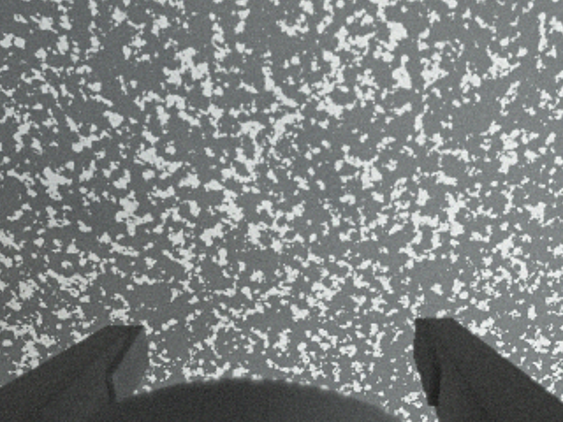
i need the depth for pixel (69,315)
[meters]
0.163 meters
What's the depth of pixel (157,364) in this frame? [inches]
6.6 inches
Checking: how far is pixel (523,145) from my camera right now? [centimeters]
14.2 centimeters
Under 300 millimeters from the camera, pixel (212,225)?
Yes
